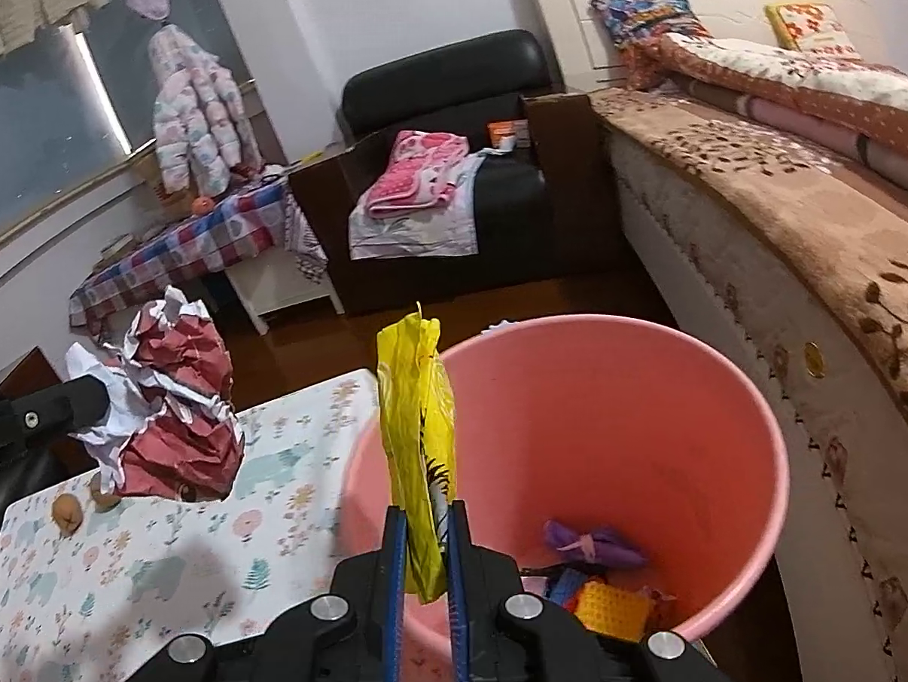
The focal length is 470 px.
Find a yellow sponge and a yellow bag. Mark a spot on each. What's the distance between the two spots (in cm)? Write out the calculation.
Yellow sponge: pixel (610, 611), depth ≈ 28.8 cm
Yellow bag: pixel (414, 386), depth ≈ 13.2 cm
Gap in the image plane ≈ 20.7 cm
Depth gap = 28.8 − 13.2 = 15.6 cm
Straight-line distance = √(gap in the image plane² + depth gap²) = √(20.7² + 15.6²) = 25.9 cm
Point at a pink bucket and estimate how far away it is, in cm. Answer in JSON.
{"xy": [586, 420], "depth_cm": 32.3}
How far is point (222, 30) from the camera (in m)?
1.461
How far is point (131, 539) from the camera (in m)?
0.315
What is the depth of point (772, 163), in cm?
45.4
